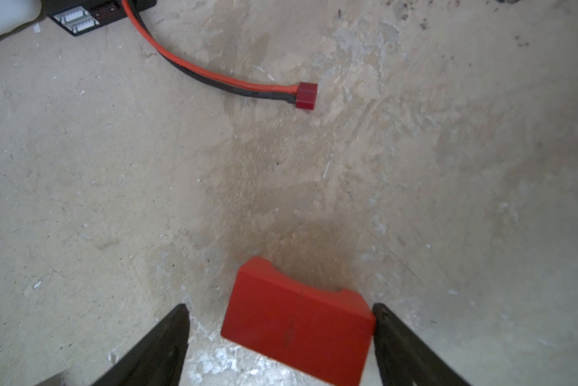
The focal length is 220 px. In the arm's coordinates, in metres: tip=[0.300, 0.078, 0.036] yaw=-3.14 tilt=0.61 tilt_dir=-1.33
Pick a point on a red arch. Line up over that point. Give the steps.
Red arch: pixel (296, 322)
Where the gripper would land: (276, 317)
Gap right in the picture: about 0.008 m
Gap up in the picture: about 0.000 m
Picture right, in the arm's axes = (cos(yaw), sin(yaw)) = (cos(-3.14), sin(-3.14)) = (-1.000, -0.002)
Picture up, in the arm's axes = (-sin(yaw), cos(yaw)) = (0.002, -1.000)
Move = gap right * picture right + gap up * picture up = 0.008 * (-1.000, -0.002) + 0.000 * (0.002, -1.000) = (-0.008, 0.000) m
Goal = tip + move = (0.300, 0.078) + (-0.008, 0.000) = (0.292, 0.078) m
Length of the move = sqrt((-0.008)^2 + 0.000^2) = 0.008 m
Lined up already (within 0.02 m)? 0.008 < 0.02, so yes
